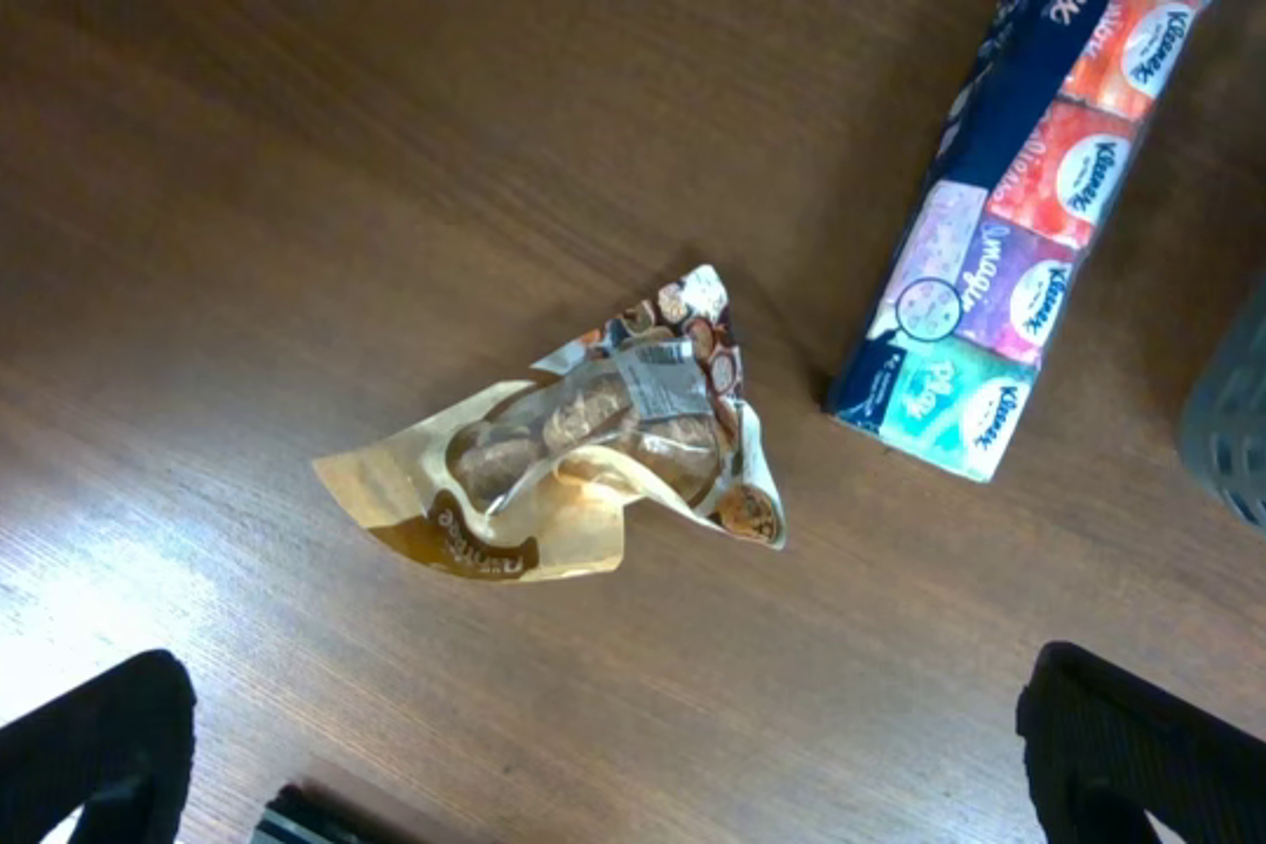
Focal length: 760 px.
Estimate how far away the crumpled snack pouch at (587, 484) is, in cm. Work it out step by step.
True size ~ 16.4 cm
Edge pixels: (430, 564), (750, 402)
Size in pixels = sqrt((750 - 430)**2 + (564 - 402)**2) = 359 px
Depth = focal length * true size / size in pixels = 760 * 16.4 / 359 = 34.7 cm
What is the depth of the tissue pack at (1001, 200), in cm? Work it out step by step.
True size ~ 7.3 cm
Edge pixels: (931, 169), (1091, 242)
Size in pixels = sqrt((1091 - 931)**2 + (242 - 169)**2) = 176 px
Depth = focal length * true size / size in pixels = 760 * 7.3 / 176 = 31.5 cm
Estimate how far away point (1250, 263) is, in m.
0.366
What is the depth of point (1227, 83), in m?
0.361
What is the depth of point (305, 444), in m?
0.404
